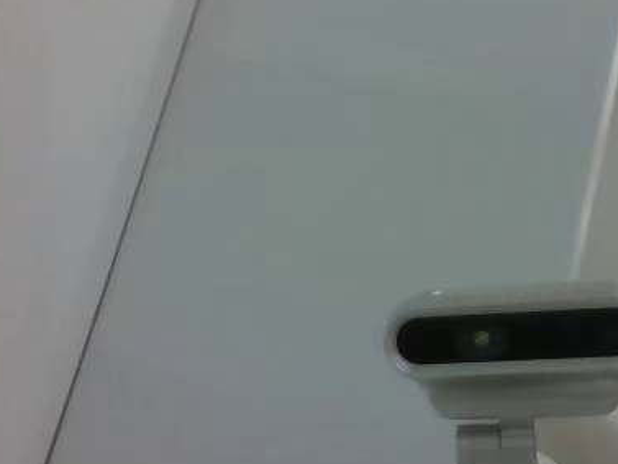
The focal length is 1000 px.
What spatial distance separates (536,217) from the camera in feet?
2.795

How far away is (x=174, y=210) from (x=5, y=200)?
0.204 metres

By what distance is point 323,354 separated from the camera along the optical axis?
0.852 meters

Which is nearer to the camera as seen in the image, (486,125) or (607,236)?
(486,125)

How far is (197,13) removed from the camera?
0.961m

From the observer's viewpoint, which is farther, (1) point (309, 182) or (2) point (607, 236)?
(2) point (607, 236)

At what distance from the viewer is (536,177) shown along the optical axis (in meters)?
0.860

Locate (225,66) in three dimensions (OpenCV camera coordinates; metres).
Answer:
(-0.078, -0.155, 0.941)

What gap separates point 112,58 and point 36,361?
0.255m

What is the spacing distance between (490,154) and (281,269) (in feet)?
0.691

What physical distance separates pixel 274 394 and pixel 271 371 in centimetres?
2.0

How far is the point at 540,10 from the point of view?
899 millimetres

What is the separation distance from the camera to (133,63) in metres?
0.873

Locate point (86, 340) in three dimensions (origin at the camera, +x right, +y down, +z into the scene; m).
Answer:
(-0.196, 0.095, 0.894)

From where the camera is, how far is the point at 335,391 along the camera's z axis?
0.843 m

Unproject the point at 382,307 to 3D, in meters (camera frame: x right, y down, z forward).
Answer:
(0.063, 0.065, 0.854)

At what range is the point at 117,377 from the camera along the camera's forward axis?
34.67 inches

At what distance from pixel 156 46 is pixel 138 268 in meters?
0.200

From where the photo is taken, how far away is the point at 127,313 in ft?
2.935

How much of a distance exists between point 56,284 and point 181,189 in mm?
150
